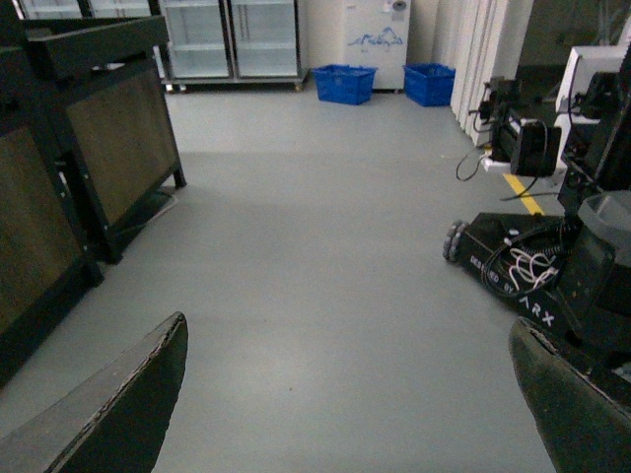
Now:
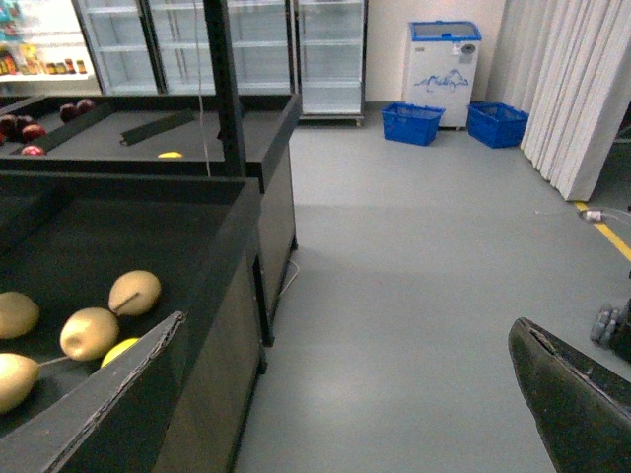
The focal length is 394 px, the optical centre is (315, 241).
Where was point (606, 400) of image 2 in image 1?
on the gripper
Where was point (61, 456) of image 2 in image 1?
on the gripper
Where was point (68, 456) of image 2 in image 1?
on the gripper
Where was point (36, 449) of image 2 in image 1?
on the gripper
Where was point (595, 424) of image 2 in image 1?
on the gripper
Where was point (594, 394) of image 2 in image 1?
on the gripper
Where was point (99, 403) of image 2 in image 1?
on the gripper
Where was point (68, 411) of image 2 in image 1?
on the gripper
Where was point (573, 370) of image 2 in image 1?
on the gripper
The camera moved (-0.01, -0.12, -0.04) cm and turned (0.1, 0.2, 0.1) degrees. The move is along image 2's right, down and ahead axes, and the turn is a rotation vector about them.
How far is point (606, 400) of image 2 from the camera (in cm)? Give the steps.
In image 1: it moves with the camera, so can't triangulate
Depth: about 7.1 cm
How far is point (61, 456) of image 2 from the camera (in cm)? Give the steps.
In image 1: it moves with the camera, so can't triangulate
Depth: about 5.8 cm
